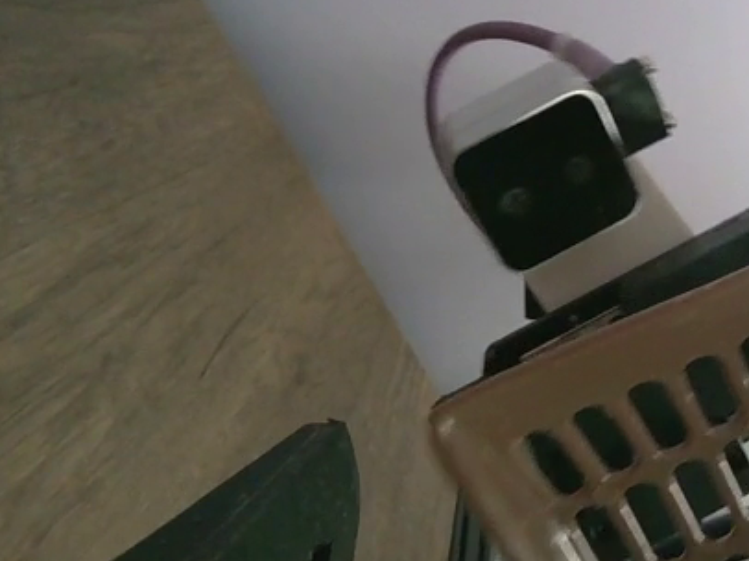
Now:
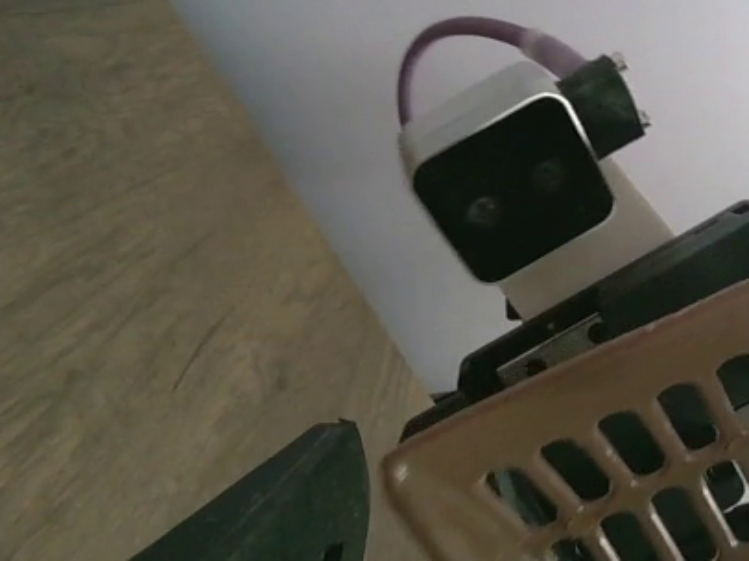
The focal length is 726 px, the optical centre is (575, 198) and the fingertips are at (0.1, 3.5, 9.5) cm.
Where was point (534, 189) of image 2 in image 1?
[564, 182]
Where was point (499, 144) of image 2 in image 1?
[532, 138]
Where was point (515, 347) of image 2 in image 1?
[538, 337]
